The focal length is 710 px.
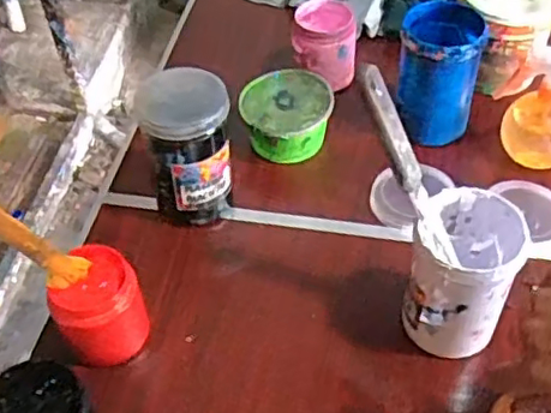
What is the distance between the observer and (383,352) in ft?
2.323

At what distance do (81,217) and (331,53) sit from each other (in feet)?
3.312

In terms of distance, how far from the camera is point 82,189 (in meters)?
1.808

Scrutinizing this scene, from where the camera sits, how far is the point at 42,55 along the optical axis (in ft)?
6.458

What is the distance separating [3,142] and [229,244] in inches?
44.55

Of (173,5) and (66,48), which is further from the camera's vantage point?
(173,5)

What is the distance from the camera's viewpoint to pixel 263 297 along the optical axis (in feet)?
2.470

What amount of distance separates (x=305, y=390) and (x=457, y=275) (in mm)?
197

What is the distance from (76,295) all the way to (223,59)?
0.641m

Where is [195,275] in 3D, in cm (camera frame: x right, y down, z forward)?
(-8.9, 7.6, 78.3)

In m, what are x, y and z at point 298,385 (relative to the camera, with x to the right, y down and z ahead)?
(0.022, 0.175, 0.690)

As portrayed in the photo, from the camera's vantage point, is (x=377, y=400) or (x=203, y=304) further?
(x=203, y=304)

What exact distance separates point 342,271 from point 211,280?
0.143 m

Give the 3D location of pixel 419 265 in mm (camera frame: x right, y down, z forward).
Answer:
(128, 53, 629)

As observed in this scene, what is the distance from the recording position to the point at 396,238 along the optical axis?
0.799 m

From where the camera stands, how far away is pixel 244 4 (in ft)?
3.633

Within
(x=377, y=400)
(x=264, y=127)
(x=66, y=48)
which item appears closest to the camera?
(x=377, y=400)

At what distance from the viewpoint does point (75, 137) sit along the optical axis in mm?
1746

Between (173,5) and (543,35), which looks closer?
(543,35)

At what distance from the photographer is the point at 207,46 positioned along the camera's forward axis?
3.908 ft

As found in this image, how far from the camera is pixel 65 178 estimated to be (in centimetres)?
172.1

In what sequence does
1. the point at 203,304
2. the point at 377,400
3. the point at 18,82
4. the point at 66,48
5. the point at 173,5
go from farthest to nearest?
the point at 173,5, the point at 18,82, the point at 66,48, the point at 203,304, the point at 377,400

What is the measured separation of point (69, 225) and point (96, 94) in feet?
1.451
